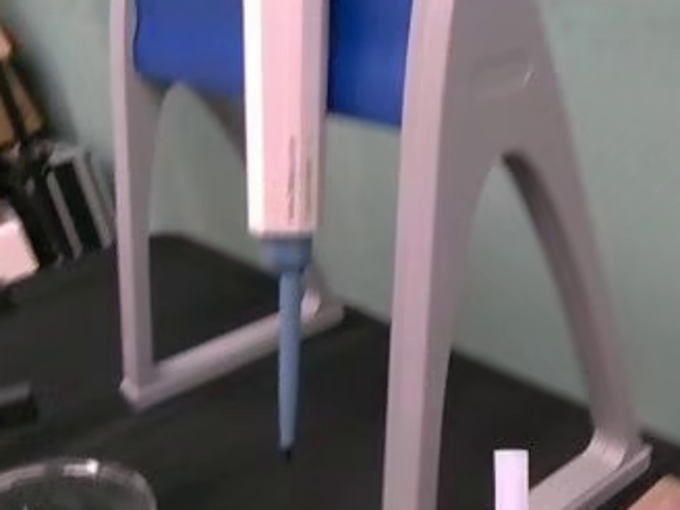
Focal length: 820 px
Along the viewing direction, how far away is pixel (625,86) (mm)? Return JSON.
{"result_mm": 687}
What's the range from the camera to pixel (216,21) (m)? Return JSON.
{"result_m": 0.421}
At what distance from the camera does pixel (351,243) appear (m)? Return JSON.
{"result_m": 1.100}
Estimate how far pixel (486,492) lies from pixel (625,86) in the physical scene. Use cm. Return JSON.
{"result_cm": 41.8}
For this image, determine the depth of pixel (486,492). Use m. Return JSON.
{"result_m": 0.414}
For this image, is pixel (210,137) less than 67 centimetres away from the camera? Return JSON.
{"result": false}
